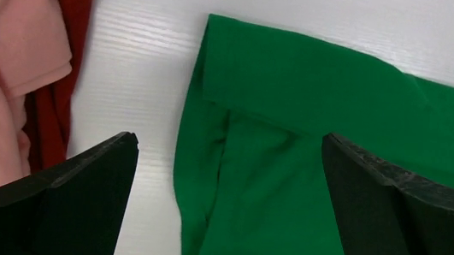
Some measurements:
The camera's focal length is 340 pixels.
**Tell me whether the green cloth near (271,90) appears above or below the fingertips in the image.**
Above.

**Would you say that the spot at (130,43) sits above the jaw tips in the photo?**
Yes.

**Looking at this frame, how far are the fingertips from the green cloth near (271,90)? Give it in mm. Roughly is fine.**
About 99 mm.

